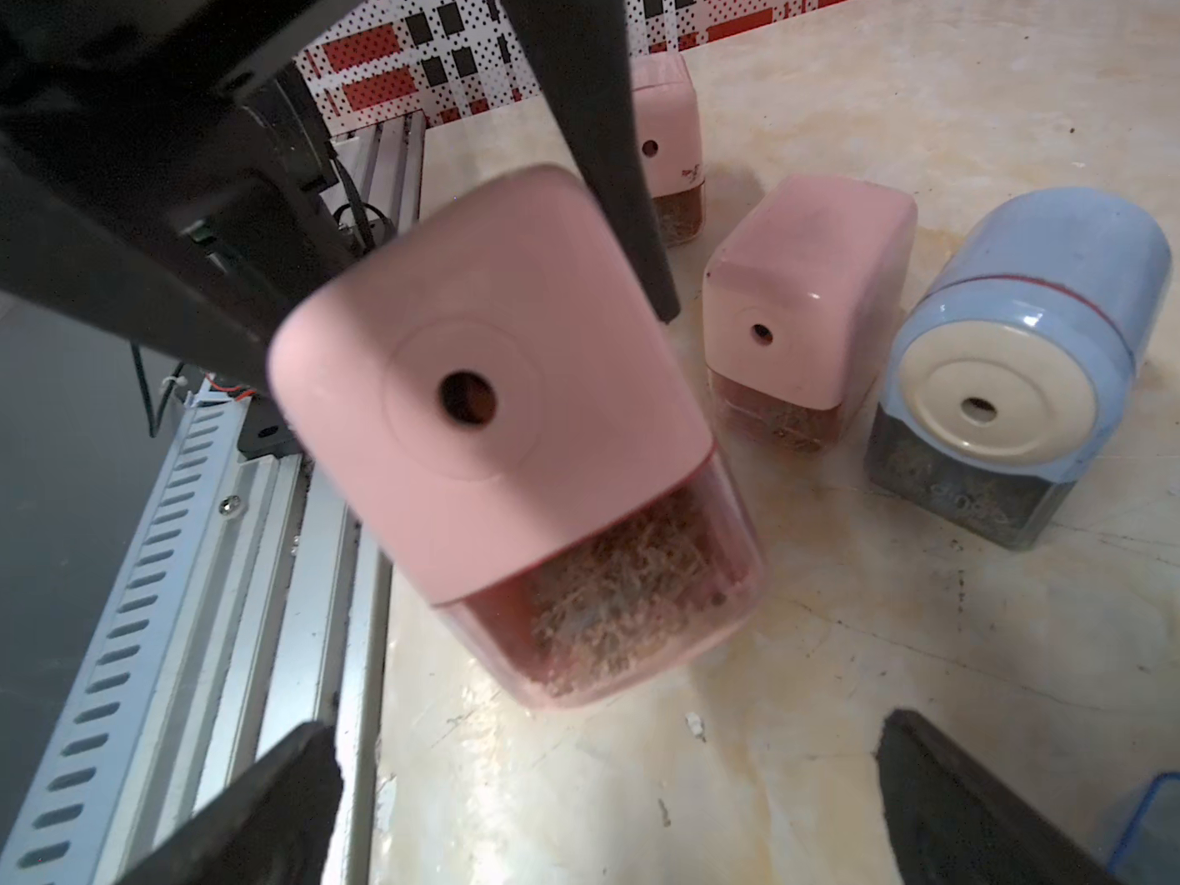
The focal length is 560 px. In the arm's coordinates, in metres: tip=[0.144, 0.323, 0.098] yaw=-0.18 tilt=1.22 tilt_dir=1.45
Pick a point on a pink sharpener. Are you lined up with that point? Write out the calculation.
Pink sharpener: pixel (477, 380)
Spot straight below the gripper: (658, 863)
Gap right in the picture: about -0.010 m
Gap up in the picture: about 0.031 m
Picture right, in the arm's axes = (cos(yaw), sin(yaw)) = (cos(-0.18), sin(-0.18)) = (0.984, -0.179)
Picture up, in the arm's axes = (-sin(yaw), cos(yaw)) = (0.179, 0.984)
Move = gap right * picture right + gap up * picture up = -0.010 * (0.984, -0.179) + 0.031 * (0.179, 0.984) = (-0.004, 0.032) m
New position = tip + move = (0.144, 0.323) + (-0.004, 0.032) = (0.140, 0.355) m
Length of the move = sqrt((-0.004)^2 + 0.032^2) = 0.032 m
Lined up (within 0.02 m)? 0.032 >= 0.02, so no
